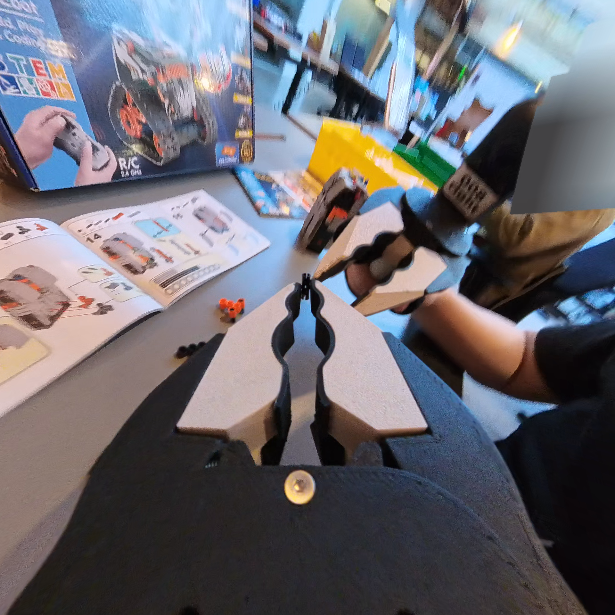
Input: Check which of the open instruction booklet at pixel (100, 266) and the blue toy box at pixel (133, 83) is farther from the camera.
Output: blue toy box
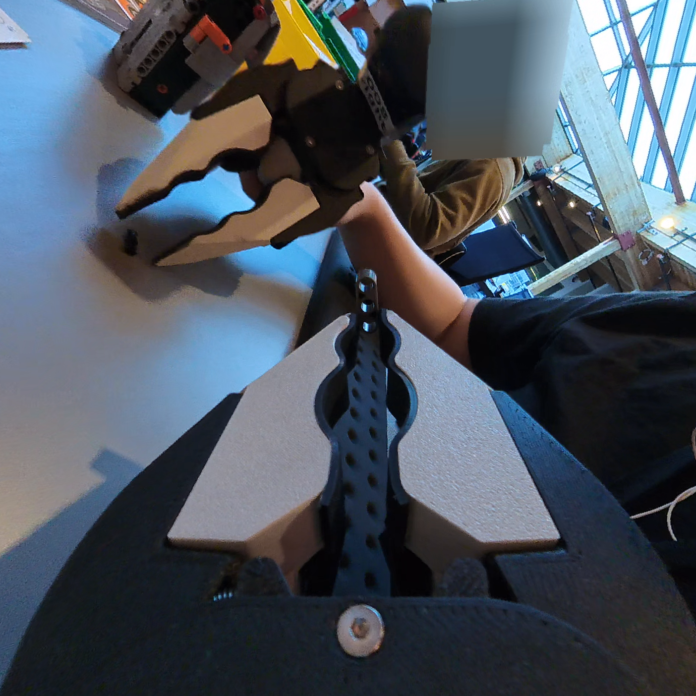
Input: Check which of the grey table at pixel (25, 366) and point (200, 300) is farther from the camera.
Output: point (200, 300)
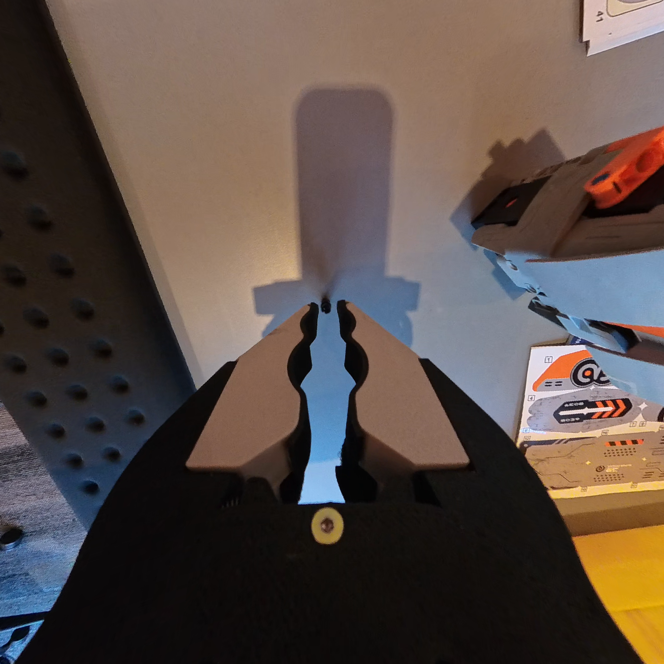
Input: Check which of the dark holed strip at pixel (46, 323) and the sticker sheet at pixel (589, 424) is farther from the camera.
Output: sticker sheet
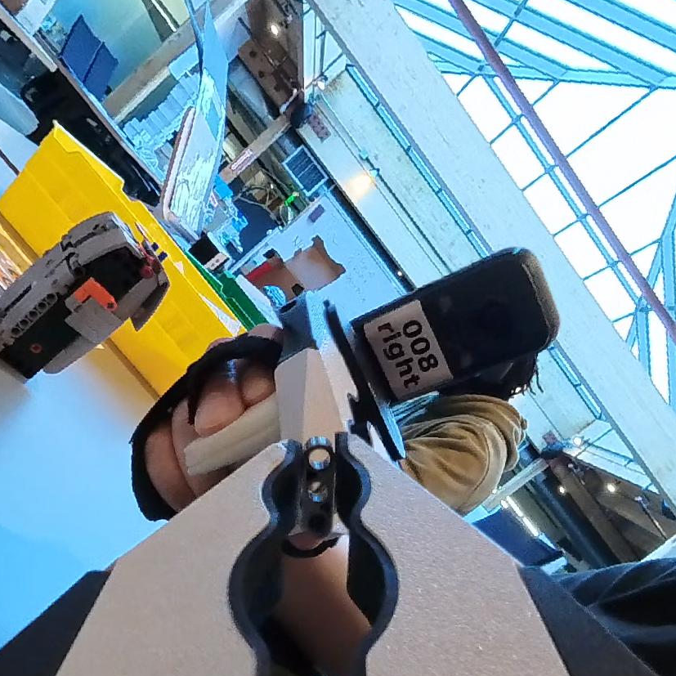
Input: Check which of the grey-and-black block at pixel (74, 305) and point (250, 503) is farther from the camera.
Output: grey-and-black block at pixel (74, 305)
